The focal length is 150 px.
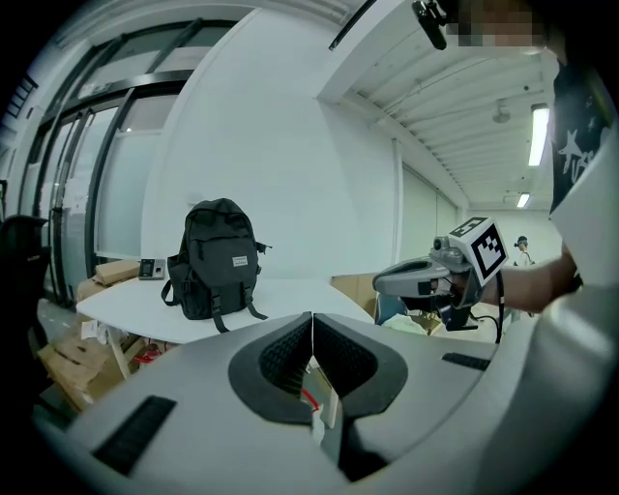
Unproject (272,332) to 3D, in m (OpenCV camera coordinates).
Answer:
(-0.023, 0.050, 0.077)

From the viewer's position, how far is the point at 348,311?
1.782 feet

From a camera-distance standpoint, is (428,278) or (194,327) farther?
(194,327)

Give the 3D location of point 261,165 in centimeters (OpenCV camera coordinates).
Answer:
(-36.2, -59.9, 96.9)

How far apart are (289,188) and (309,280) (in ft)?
2.332

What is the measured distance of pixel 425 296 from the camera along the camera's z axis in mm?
162

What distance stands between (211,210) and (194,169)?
69.0 centimetres

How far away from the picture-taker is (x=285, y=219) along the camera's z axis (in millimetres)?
1080

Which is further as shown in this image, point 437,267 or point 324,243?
point 324,243

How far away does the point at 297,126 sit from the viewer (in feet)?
3.422

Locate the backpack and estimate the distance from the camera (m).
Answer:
[214,258], 0.405 m

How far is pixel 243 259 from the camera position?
48.7 centimetres

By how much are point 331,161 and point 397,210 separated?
1.024 meters

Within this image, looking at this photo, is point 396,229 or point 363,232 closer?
point 363,232

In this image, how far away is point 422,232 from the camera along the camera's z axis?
7.396 ft

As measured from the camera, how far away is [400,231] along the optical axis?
5.399ft

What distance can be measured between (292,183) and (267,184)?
19.6 cm

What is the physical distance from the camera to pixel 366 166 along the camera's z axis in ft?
4.534
